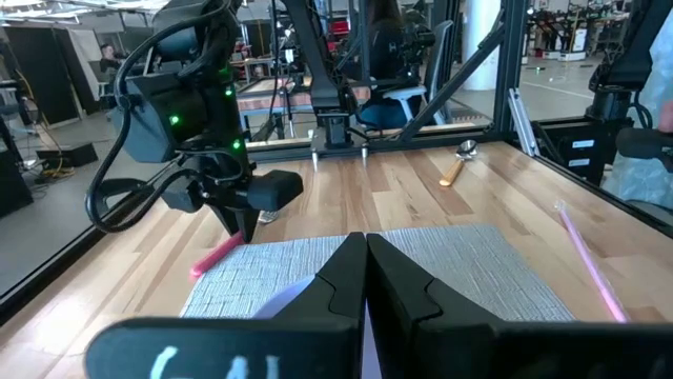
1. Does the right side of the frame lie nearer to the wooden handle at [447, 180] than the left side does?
yes
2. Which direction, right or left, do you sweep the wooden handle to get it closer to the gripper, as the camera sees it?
left
